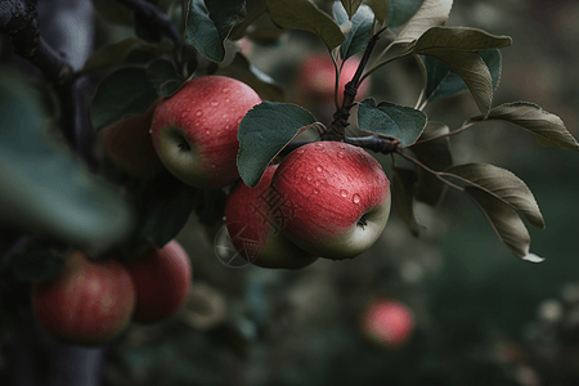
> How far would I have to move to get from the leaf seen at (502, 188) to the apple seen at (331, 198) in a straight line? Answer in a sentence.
The straight-line distance between the leaf seen at (502, 188) and the apple seen at (331, 198) is 12.9 cm.
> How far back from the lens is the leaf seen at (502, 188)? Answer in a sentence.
The camera sees the leaf seen at (502, 188) at a depth of 48.2 cm.
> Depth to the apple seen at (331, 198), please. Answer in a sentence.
Looking through the camera, the apple seen at (331, 198) is about 43.5 cm away.
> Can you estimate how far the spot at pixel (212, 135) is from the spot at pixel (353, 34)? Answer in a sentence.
Taking depth into account, the spot at pixel (353, 34) and the spot at pixel (212, 135) are 12.1 cm apart.
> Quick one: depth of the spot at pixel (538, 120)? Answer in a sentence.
The depth of the spot at pixel (538, 120) is 46.0 cm.
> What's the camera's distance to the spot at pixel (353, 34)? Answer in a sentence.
From the lens, the spot at pixel (353, 34) is about 49.2 cm away.
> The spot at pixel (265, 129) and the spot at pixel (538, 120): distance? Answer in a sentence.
The 3D distance between the spot at pixel (265, 129) and the spot at pixel (538, 120) comes to 17.9 cm.
